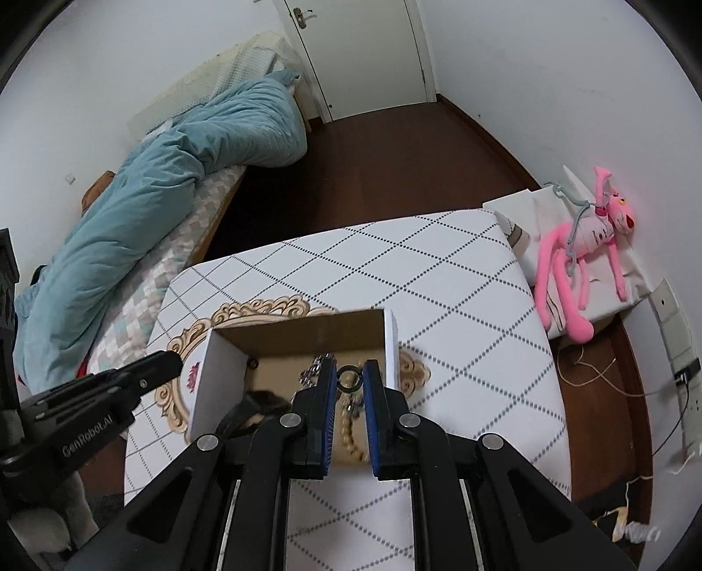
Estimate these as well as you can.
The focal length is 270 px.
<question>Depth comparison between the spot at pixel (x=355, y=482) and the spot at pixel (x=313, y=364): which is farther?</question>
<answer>the spot at pixel (x=313, y=364)</answer>
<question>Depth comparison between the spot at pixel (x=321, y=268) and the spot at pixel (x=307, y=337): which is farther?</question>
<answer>the spot at pixel (x=321, y=268)</answer>
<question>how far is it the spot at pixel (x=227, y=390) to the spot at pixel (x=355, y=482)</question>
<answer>6.2 in</answer>
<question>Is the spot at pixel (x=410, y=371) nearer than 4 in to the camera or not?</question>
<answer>no</answer>
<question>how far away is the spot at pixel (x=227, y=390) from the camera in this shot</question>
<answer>9.9 in</answer>
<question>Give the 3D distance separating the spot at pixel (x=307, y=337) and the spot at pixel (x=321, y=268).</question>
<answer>4.8 in</answer>
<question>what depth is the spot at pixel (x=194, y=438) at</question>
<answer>7.4 in</answer>
